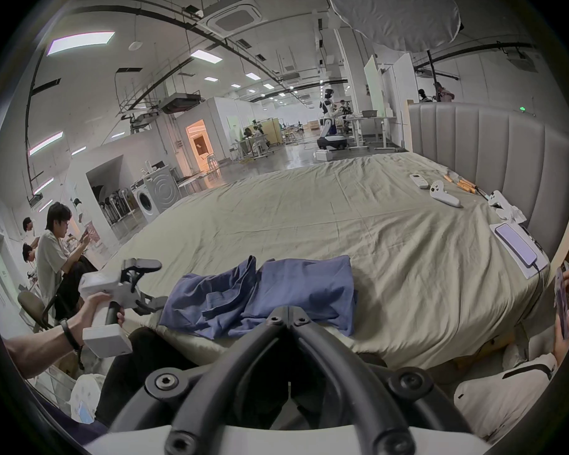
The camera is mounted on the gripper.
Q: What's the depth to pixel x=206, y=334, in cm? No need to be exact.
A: 27 centimetres
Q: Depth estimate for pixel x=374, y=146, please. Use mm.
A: 3624 millimetres
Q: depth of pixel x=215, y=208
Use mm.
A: 853 millimetres
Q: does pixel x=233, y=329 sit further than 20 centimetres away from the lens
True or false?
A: True
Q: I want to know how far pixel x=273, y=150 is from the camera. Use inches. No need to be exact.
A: 241 inches
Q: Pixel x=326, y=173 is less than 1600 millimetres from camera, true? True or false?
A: True
